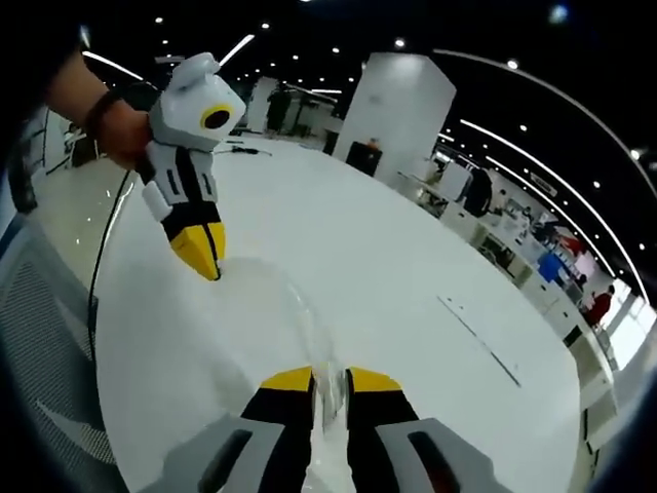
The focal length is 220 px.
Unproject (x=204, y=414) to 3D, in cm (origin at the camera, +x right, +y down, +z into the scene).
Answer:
(-11.8, 14.5, 14.0)

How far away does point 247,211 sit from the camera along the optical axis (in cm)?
46.3

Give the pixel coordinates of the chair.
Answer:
[40, 340]

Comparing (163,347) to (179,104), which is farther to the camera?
(163,347)

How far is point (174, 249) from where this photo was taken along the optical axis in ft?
0.465

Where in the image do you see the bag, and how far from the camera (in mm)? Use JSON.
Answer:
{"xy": [277, 308], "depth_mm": 280}

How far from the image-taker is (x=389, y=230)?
637mm

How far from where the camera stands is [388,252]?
0.520 meters

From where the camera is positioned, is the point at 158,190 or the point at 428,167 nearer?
the point at 158,190

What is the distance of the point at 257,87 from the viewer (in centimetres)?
371.3

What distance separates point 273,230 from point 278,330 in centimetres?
23.6

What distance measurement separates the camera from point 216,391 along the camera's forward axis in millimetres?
164

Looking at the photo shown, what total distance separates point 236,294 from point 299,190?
1.582 ft

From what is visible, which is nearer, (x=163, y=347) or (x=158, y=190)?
(x=158, y=190)

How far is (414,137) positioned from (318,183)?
6.540 feet

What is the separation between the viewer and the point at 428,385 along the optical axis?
242 millimetres

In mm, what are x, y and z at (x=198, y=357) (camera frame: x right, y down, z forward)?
(-140, 104, 184)

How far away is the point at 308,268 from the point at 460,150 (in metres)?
5.374

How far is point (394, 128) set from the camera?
6.587 feet
